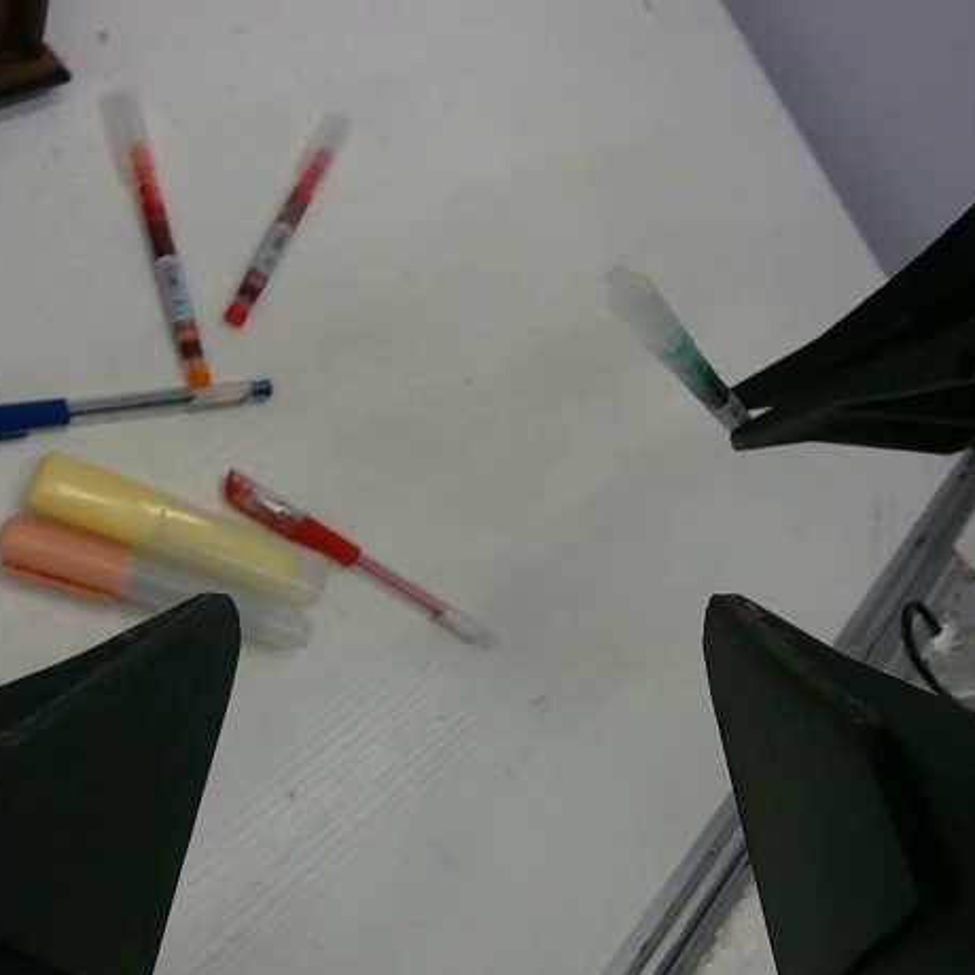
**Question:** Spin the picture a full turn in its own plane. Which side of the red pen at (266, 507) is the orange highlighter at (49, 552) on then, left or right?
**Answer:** left

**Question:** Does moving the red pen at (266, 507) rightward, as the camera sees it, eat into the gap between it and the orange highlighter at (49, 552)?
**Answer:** no

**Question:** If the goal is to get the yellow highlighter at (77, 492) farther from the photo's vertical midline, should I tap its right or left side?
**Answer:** right

